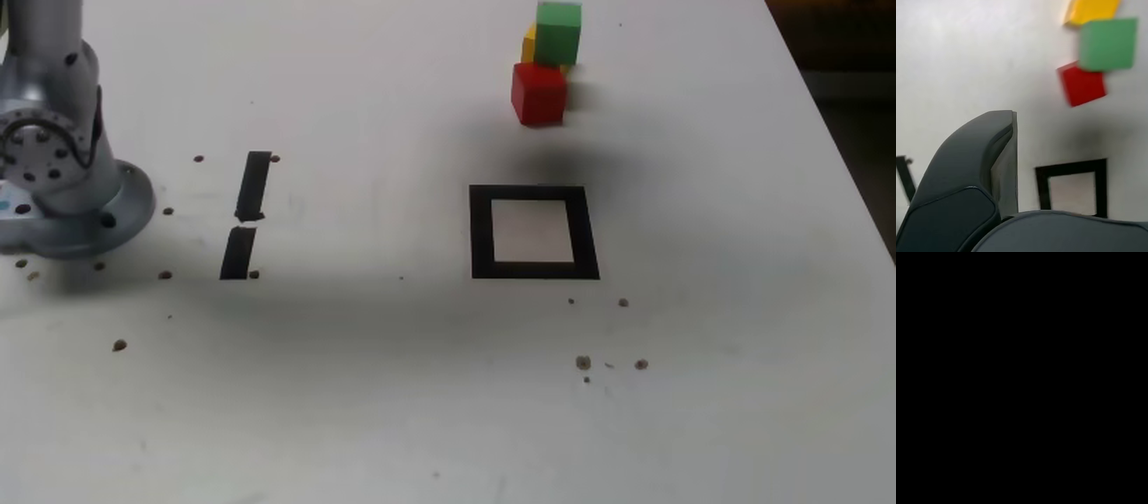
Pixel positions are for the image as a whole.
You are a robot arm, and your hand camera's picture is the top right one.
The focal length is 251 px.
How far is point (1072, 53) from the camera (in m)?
0.278
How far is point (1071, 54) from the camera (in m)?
0.279
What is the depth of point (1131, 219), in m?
0.357
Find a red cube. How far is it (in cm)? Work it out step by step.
Position in the image: (1081, 84)
Opposite edges: (1063, 88), (1103, 74)
Span in pixels = √((1103 − 1063)² + (88 − 74)²) = 42 px
Actual span ≈ 4.4 cm
Distance from the camera = focal length × actual span ÷ span in pixels = 251 × 4.4 ÷ 42 = 26.3 cm
